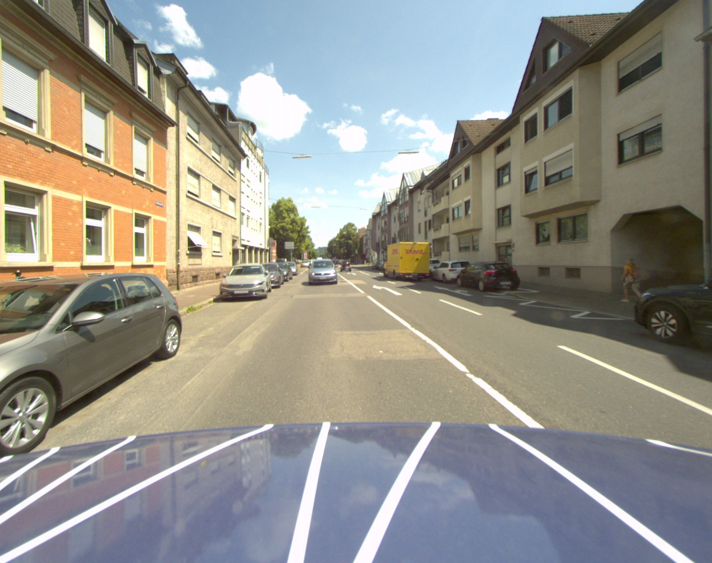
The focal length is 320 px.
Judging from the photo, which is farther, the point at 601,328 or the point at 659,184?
the point at 659,184

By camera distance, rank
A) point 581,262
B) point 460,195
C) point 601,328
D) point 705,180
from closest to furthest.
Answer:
point 601,328, point 705,180, point 581,262, point 460,195

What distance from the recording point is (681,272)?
549 inches

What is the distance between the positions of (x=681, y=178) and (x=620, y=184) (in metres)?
2.27

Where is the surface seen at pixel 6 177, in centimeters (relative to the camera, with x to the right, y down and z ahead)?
(-816, -242, 669)

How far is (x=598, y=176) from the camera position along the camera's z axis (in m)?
14.0

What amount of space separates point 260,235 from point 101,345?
30.9 metres

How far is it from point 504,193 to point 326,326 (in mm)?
18582

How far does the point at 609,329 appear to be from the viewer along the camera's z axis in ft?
30.6

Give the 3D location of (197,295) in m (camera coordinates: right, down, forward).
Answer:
(-7.35, 0.63, 14.43)

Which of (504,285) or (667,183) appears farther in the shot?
(504,285)

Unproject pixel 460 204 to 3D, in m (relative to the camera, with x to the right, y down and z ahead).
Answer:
(8.68, -6.56, 27.93)

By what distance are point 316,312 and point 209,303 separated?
193 inches

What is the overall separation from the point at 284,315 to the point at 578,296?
44.3 ft

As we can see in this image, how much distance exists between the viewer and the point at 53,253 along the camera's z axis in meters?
8.05

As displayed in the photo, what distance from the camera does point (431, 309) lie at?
11827mm

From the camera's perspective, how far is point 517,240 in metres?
20.5

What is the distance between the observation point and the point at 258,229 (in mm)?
32240

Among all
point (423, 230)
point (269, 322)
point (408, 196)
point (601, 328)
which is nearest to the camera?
point (269, 322)

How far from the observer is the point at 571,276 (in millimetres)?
16366

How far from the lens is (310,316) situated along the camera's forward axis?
9496 millimetres

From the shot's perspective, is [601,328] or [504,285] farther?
[504,285]

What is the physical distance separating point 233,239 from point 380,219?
147 ft
